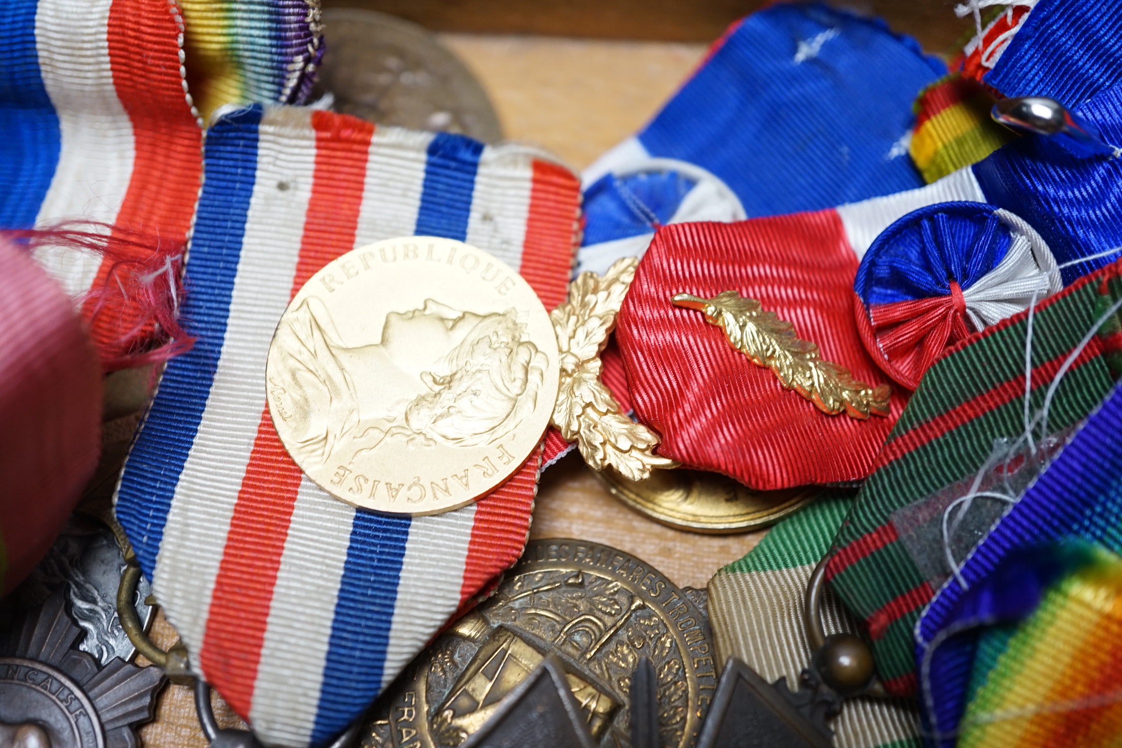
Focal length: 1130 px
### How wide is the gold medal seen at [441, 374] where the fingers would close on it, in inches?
1.0 inches or so.

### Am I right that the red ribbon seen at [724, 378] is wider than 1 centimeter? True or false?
True

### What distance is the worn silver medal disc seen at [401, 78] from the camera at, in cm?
About 14.4 centimeters.

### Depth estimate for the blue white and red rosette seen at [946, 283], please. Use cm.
Maybe 11.1 centimeters.

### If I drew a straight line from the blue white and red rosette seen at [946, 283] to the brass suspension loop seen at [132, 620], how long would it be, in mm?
Around 86 millimeters.

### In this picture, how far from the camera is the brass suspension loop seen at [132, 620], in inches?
I'd estimate 4.3 inches.

